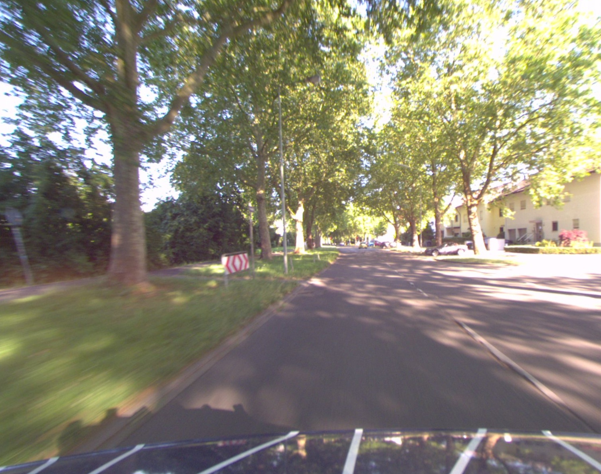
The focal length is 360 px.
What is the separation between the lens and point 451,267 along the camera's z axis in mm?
19511

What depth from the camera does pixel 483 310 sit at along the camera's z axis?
7.94 meters

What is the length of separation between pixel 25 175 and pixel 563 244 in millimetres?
34764

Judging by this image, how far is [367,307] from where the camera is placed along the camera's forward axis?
9220mm

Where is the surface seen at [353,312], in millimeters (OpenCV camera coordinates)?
(1355, 1799, 8560)

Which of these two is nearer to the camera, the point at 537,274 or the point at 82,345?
the point at 82,345

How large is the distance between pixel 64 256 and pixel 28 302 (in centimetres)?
722

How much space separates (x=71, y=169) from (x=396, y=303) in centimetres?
1645

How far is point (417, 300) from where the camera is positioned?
32.0 ft

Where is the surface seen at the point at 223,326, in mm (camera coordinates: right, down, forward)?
(-1325, 1660, 6982)

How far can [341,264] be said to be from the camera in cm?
2490

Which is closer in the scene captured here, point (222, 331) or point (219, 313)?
point (222, 331)

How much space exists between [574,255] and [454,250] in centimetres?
954

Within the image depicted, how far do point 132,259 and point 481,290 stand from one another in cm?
1027

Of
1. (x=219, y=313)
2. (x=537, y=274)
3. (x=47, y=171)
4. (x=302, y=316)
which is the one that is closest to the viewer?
(x=219, y=313)

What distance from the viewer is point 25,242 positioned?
16.8 metres

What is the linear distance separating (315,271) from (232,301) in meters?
9.35

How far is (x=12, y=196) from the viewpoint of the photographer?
17.7 m

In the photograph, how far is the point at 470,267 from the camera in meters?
18.7

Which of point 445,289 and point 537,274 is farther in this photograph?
point 537,274

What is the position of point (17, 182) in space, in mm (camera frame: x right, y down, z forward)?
(-12402, -2413, 18966)

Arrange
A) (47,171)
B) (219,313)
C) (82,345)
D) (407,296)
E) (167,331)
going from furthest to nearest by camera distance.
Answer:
(47,171), (407,296), (219,313), (167,331), (82,345)

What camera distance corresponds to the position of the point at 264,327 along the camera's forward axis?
771 cm
